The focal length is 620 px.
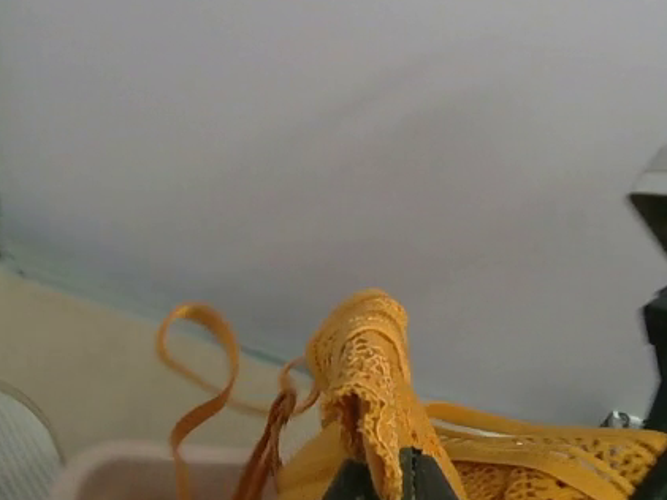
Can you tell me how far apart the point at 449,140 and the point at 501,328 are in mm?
213

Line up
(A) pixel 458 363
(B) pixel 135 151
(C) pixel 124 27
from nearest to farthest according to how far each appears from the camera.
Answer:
1. (C) pixel 124 27
2. (B) pixel 135 151
3. (A) pixel 458 363

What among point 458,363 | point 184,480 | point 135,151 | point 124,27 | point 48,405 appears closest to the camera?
point 184,480

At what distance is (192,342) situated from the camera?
0.619 meters

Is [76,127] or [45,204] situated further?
[45,204]

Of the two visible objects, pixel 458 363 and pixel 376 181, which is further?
pixel 458 363

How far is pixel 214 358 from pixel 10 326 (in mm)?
184

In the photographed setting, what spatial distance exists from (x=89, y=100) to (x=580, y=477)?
565 mm

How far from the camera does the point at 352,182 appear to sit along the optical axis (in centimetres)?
58.9

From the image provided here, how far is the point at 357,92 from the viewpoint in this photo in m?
0.546

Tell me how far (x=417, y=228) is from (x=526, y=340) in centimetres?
17.3

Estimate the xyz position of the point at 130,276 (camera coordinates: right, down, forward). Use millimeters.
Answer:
(-223, 29, 702)

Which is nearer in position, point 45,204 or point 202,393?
point 202,393

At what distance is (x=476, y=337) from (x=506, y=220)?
5.59 inches

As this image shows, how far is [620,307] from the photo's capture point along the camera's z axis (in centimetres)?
59.6

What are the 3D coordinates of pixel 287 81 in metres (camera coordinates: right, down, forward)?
(-0.040, -0.148, 0.555)

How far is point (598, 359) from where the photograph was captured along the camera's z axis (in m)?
0.632

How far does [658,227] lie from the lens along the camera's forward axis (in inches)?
8.12

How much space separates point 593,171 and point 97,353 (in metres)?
0.475

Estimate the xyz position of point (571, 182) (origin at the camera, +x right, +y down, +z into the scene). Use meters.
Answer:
(0.213, -0.061, 0.543)

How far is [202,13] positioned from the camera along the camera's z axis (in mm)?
542

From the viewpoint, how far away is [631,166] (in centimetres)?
52.4

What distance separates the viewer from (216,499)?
1.173 ft
